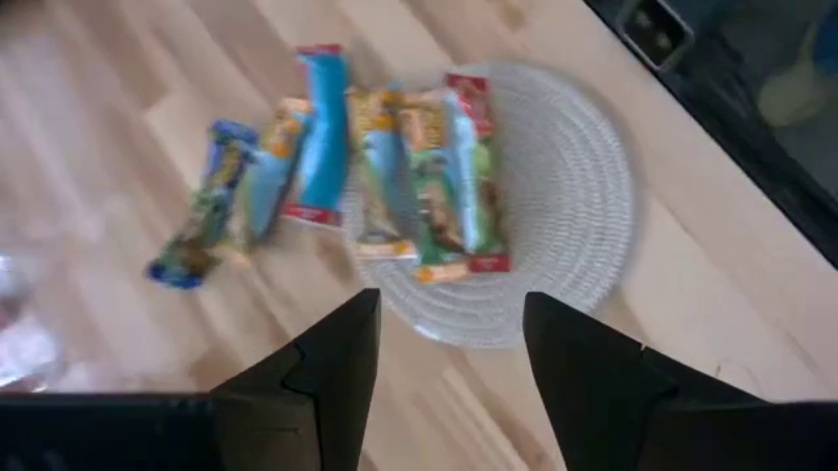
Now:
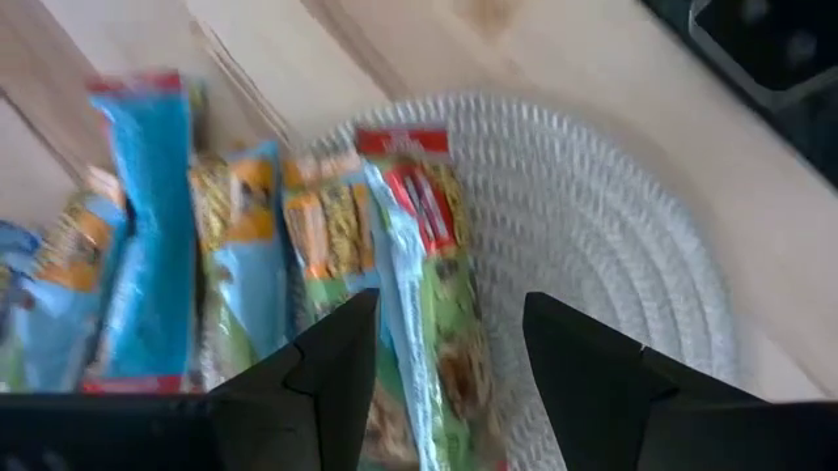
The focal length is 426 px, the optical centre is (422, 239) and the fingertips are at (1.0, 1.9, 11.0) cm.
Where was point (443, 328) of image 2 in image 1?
[482, 170]
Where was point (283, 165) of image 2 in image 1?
[399, 95]
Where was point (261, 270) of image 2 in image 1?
[387, 146]
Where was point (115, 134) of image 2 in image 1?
[310, 74]
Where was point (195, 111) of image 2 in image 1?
[348, 67]
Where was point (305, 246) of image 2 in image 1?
[411, 134]
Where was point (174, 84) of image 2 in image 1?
[338, 51]
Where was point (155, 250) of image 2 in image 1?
[327, 135]
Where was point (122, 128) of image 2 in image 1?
[314, 72]
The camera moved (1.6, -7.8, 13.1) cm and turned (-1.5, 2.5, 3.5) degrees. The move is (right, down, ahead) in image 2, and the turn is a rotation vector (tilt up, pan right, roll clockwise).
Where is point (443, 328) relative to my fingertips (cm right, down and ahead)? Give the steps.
Same point in image 1: (482, 170)
Lens distortion: small
Corrected for the turn = (482, 170) rotated by (1.5, -2.5, -3.5) degrees = (459, 156)
Disparity in y = 156 - 328 = -172 px
Pixels from centre = 156 - 239 = -83 px
Depth = (focal length * move down - pixels from centre * move ahead) / disparity = (426 * (-7.8) - (-83) * 13.1) / (-172) = (-3322.8 - (-1087.3)) / (-172) = -2235.5 / (-172) = 13.0 cm
Right of the camera = (x - centre x) * depth / focal length = (443 - 422) * 13.0 / 426 = 0.6 cm
Down from the camera = (y - centre y) * depth / focal length = (328 - 239) * 13.0 / 426 = 2.7 cm
From the fingertips = (right, down, depth) - fingertips = (0.6, 2.7, 13.0) - (1.0, 1.9, 11.0) = (-0.4, 0.8, 2.0) cm
Between the fingers? no
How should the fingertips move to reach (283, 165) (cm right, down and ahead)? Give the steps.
Same point in image 1: (399, 95)
Lens distortion: small
Corrected for the turn = (399, 95) rotated by (1.5, -2.5, -3.5) degrees = (371, 84)
Disparity in x = 371 - 283 = 88 px
Pixels from centre = 371 - 422 = -51 px
Depth = (focal length * move right - pixels from centre * move ahead) / disparity = (426 * 1.6 - (-51) * 13.1) / 88 = (681.6 - (-668.1)) / 88 = 1349.7 / 88 = 15.3 cm
Right of the camera = (x - centre x) * depth / focal length = (283 - 422) * 15.3 / 426 = -5.0 cm
Down from the camera = (y - centre y) * depth / focal length = (165 - 239) * 15.3 / 426 = -2.7 cm
From the fingertips = (right, down, depth) - fingertips = (-5.0, -2.7, 15.3) - (1.0, 1.9, 11.0) = (-6.0, -4.6, 4.3) cm
Between the fingers? no
